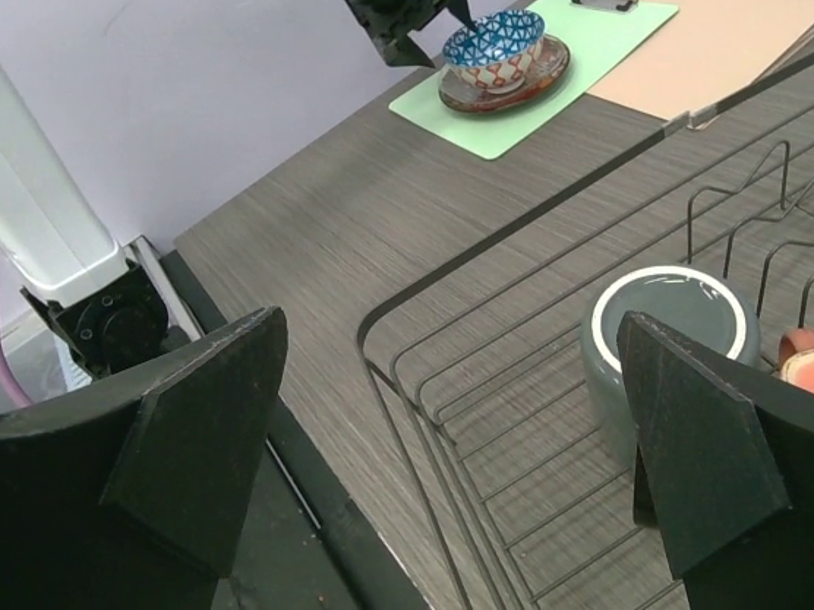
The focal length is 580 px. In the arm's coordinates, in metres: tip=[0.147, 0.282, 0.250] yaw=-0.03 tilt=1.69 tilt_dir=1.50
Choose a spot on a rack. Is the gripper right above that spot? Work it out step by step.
Rack: pixel (804, 211)
Where the gripper would land: (594, 601)
Offset right in the picture ≈ 0.201 m
Offset up in the picture ≈ 0.244 m
Picture right, in the arm's axes = (cos(yaw), sin(yaw)) = (cos(-0.03), sin(-0.03)) = (1.000, -0.030)
Picture up, in the arm's axes = (-sin(yaw), cos(yaw)) = (0.030, 1.000)
Move = offset right × picture right + offset up × picture up = 0.201 × (1.000, -0.030) + 0.244 × (0.030, 1.000) = (0.208, 0.238) m
Target = tip + move = (0.147, 0.282) + (0.208, 0.238) = (0.355, 0.520) m
Distance to move = √(0.208² + 0.238²) = 0.316 m
Lined up (within 0.02 m)? 0.316 ≥ 0.02, so no
